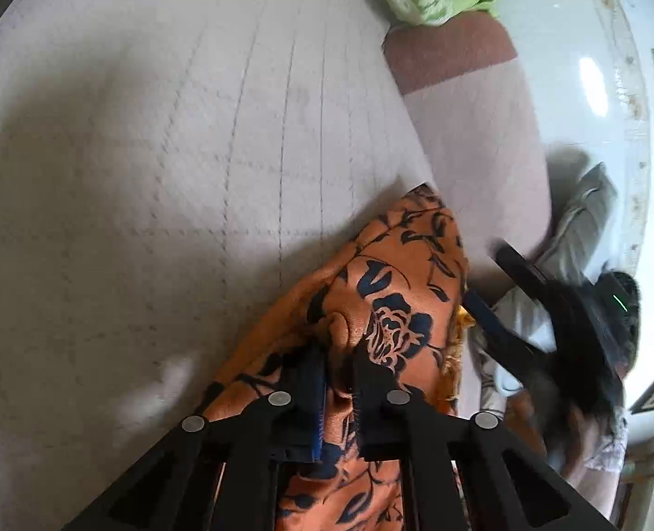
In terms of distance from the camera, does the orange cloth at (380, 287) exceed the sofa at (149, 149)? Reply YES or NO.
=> YES
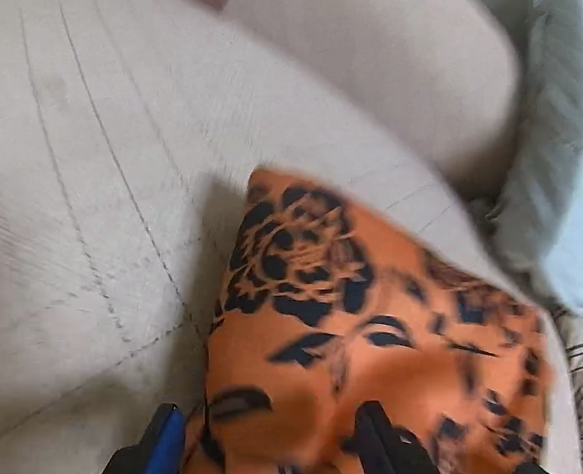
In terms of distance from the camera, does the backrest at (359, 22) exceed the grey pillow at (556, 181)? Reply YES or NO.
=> NO
